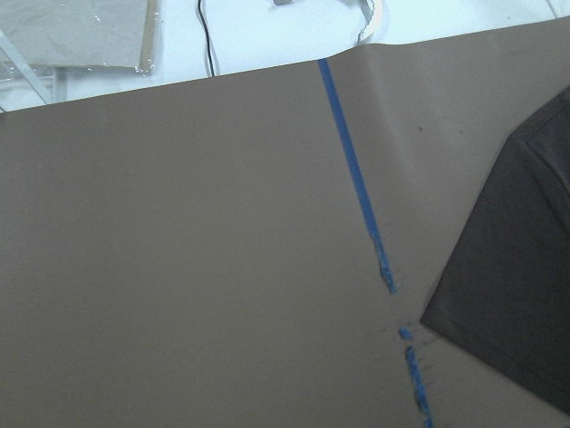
Estimate how far the spot at (97, 160) lies from the spot at (224, 34) in the physical scene. Roughly is fine.

approx 287 millimeters

Let me know the depth of the spot at (224, 34). Roughly is fine.

I'd say 592 millimeters.

At what distance from the camera does the spot at (156, 303) appear? Roughly is fine.

Close to 372 millimeters.

Is it the case that the spot at (473, 88) lies farther from the camera than the spot at (502, 345)?

Yes

Measure the straight-line distance from the spot at (473, 88) to the spot at (156, 303). Roughly is fine.

My estimate is 395 millimeters.

